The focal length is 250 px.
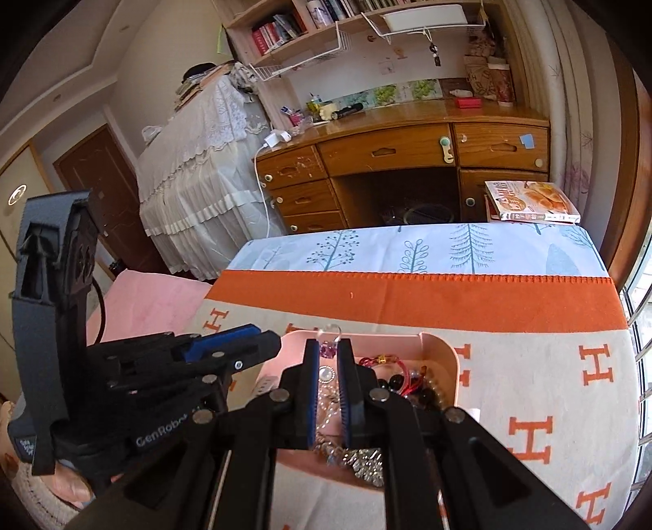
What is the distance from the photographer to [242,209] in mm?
1151

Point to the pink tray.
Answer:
[442,347]

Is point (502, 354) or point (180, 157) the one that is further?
point (180, 157)

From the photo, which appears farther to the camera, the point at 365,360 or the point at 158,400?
the point at 365,360

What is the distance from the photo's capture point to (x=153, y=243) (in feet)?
8.642

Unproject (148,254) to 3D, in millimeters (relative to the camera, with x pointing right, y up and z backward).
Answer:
(-2305, 345, -2599)

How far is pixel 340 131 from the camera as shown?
79.6cm

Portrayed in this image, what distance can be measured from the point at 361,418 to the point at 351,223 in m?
1.090

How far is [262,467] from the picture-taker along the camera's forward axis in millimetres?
48

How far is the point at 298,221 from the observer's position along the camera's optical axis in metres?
1.201

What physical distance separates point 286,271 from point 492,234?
328 mm

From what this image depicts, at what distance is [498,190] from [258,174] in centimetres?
97.2

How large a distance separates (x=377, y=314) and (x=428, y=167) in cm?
76.6

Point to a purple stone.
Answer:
(327, 341)

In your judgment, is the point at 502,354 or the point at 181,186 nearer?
the point at 502,354

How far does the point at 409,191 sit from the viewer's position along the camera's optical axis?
1.045m

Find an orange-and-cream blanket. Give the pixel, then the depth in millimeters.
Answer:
[530, 379], 158 millimeters

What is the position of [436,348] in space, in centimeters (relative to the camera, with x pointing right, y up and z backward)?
(9.2, -5.7, -18.9)

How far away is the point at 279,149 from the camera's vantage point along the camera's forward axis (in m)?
0.919

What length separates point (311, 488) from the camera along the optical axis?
0.167 meters
